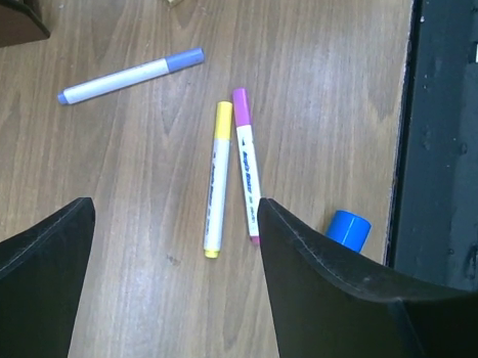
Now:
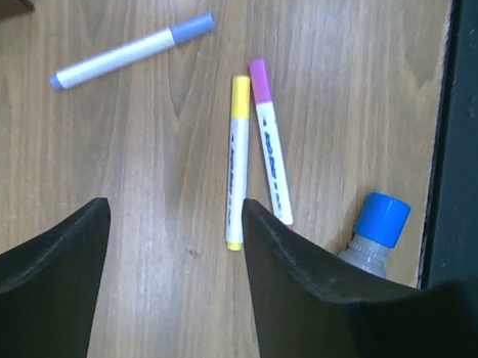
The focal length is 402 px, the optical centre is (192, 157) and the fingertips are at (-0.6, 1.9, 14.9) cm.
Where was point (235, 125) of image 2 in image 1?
[217, 144]
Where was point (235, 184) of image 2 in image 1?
[215, 197]
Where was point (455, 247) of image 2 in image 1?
[414, 267]
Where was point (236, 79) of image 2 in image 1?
[220, 104]
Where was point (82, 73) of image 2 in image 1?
[86, 91]
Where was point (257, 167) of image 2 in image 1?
[235, 182]
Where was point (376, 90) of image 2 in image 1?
[342, 121]
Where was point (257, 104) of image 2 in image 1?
[237, 127]
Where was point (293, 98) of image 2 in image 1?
[269, 125]
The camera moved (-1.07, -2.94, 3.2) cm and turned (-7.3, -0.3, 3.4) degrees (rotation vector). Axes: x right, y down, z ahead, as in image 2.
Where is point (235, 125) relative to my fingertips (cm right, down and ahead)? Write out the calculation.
Same point in image 1: (217, 144)
Lens distortion: small
With the camera's turn undone = (217, 144) rotated by (7.3, 0.3, -3.4) degrees = (217, 91)
Disparity in y = 91 - 125 = -34 px
Pixels from centre = 91 - 157 = -66 px
Depth = (focal length * move down - pixels from centre * move ahead) / disparity = (402 * (-2.94) - (-66) * 3.2) / (-34) = (-1181.88 - (-211.2)) / (-34) = -970.68 / (-34) = 28.5 cm
Right of the camera = (x - centre x) * depth / focal length = (235 - 192) * 28.5 / 402 = 3.0 cm
Down from the camera = (y - centre y) * depth / focal length = (125 - 157) * 28.5 / 402 = -2.3 cm
From the fingertips = (right, down, depth) - fingertips = (3.0, -2.3, 28.5) - (-0.6, 1.9, 14.9) = (3.6, -4.2, 13.6) cm
Between the fingers? no
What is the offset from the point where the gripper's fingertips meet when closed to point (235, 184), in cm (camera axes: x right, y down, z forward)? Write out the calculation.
Same point in image 1: (215, 197)
Lens distortion: small
With the camera's turn undone = (215, 197) rotated by (7.3, 0.3, -3.4) degrees = (218, 144)
Disparity in y = 144 - 184 = -40 px
Pixels from centre = 144 - 157 = -13 px
Depth = (focal length * move down - pixels from centre * move ahead) / disparity = (402 * (-2.94) - (-13) * 3.2) / (-40) = (-1181.88 - (-41.6)) / (-40) = -1140.28 / (-40) = 28.5 cm
Right of the camera = (x - centre x) * depth / focal length = (235 - 192) * 28.5 / 402 = 3.0 cm
Down from the camera = (y - centre y) * depth / focal length = (184 - 157) * 28.5 / 402 = 1.9 cm
From the fingertips = (right, down, depth) - fingertips = (3.0, 1.9, 28.5) - (-0.6, 1.9, 14.9) = (3.6, 0.0, 13.6) cm
Between the fingers? no
